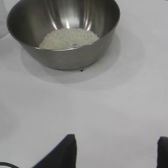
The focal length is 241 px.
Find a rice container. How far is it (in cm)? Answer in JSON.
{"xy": [63, 24], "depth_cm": 51.6}
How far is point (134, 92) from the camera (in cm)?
43.5
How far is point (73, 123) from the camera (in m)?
0.393
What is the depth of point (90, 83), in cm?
44.8
